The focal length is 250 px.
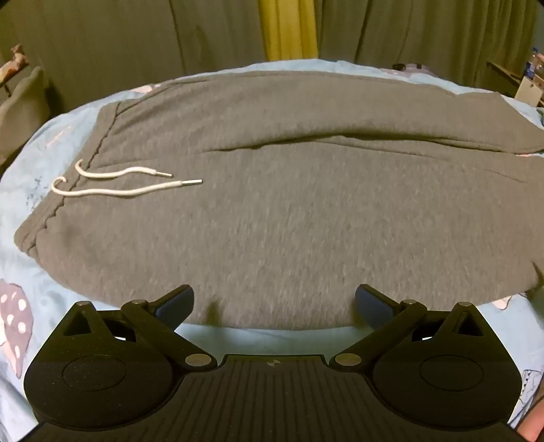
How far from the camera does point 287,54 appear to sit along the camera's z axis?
96.1 cm

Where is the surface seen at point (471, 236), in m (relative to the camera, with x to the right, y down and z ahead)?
(0.221, 0.012, 0.219)

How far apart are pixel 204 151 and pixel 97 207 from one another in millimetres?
153

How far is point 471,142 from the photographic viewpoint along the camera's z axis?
0.991ft

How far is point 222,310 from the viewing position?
19.2cm

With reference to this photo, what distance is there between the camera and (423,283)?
0.649ft

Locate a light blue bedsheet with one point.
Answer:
[30, 176]

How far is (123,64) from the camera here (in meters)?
0.958

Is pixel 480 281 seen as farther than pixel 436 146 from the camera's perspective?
No

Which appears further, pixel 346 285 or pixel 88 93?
pixel 88 93

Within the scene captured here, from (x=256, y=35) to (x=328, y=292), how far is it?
3.782 ft

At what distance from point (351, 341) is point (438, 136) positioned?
1.050ft

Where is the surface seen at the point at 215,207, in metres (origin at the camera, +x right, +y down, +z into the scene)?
(-0.059, -0.018, 0.254)

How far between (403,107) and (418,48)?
3.379ft

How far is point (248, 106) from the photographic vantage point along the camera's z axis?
36.6 centimetres

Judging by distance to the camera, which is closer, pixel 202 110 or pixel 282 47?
pixel 202 110

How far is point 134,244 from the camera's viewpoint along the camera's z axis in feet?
0.736

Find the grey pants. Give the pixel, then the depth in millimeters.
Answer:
(272, 204), 255 millimeters

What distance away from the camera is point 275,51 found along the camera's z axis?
3.131 ft
